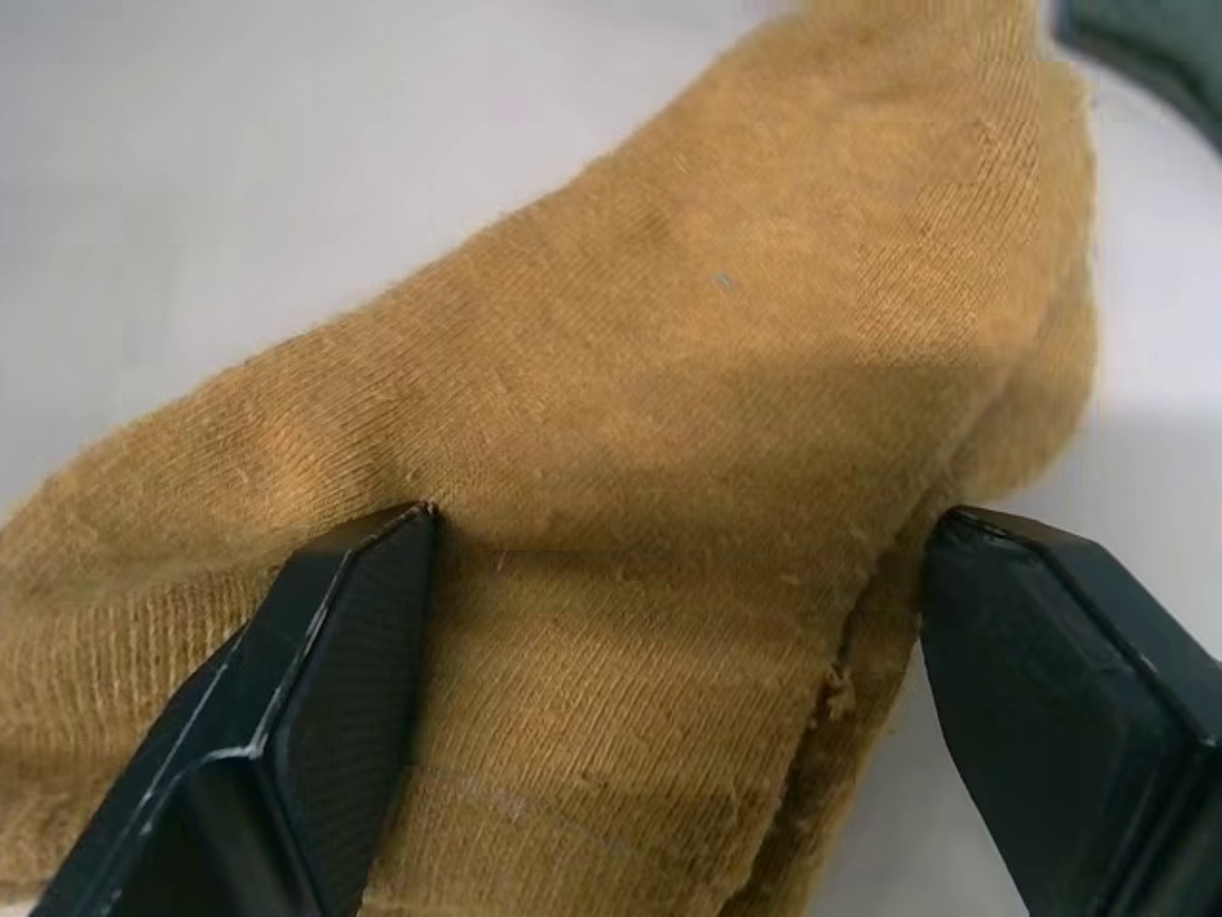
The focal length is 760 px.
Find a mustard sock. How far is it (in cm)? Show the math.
Position in the image: (631, 440)
Opposite edges: (75, 458), (1053, 458)
Apparent size = 1053 - 75 = 978 px
True size ~ 13.0 cm
Depth = focal length * true size / apparent size = 760 * 13.0 / 978 = 10.1 cm
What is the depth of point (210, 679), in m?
0.063
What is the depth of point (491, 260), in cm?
10.9
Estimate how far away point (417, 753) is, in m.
0.084
